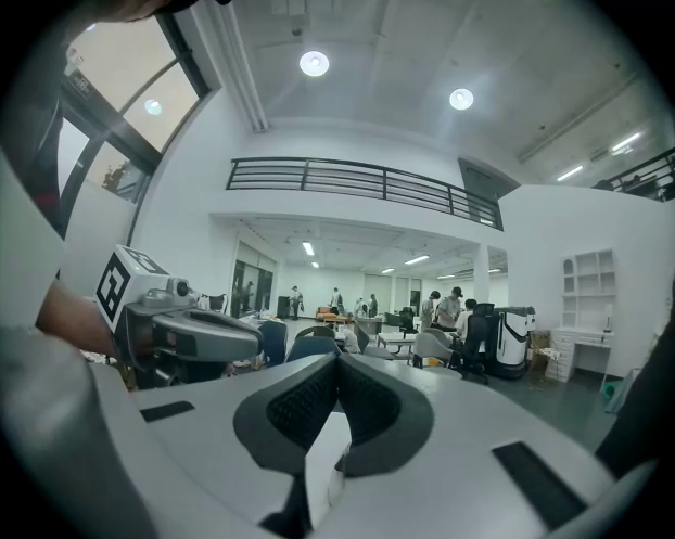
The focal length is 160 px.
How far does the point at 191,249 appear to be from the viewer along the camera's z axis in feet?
8.145

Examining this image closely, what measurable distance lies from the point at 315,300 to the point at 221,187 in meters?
5.695

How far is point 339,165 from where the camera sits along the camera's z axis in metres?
3.316

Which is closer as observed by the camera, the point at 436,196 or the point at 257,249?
the point at 436,196

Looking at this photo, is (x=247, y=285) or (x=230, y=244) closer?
(x=230, y=244)

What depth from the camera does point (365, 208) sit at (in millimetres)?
2904

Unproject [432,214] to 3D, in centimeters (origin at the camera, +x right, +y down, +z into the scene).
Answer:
(195.0, -114.4, 303.1)

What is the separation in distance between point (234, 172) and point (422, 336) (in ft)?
15.926

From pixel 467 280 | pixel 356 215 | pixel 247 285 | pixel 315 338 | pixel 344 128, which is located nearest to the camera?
pixel 315 338

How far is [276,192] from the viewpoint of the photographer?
9.448 ft

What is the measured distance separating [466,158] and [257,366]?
7.007 metres

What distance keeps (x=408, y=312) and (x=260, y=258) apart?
6238 millimetres

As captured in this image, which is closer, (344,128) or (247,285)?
(344,128)

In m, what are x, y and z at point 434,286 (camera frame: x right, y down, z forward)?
(4.887, 0.858, 7.565)

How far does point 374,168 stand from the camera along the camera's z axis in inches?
129.43

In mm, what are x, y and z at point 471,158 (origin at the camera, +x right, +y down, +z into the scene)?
(4240, -3522, 3790)

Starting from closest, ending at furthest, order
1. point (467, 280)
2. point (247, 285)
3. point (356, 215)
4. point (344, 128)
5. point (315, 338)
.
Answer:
point (315, 338), point (356, 215), point (344, 128), point (247, 285), point (467, 280)

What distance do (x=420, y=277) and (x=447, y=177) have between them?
16.553 feet

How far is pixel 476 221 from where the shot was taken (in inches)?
127.32

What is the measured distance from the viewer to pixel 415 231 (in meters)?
3.020

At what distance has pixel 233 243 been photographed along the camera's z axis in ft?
13.049

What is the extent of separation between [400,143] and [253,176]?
155.45 inches

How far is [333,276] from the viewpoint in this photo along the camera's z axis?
7.612m
